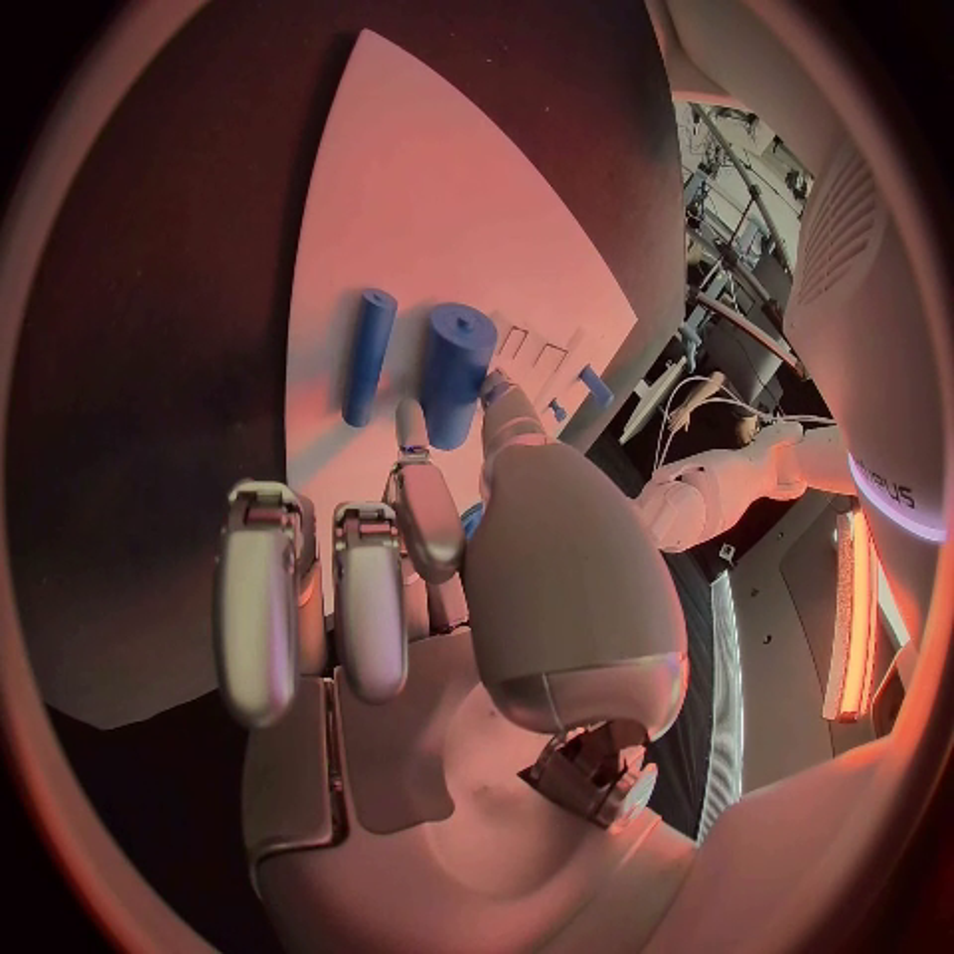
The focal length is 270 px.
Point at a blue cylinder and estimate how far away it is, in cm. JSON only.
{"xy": [462, 338], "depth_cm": 11.1}
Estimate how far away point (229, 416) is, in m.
0.085
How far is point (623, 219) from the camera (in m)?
0.153
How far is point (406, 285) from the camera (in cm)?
10.2
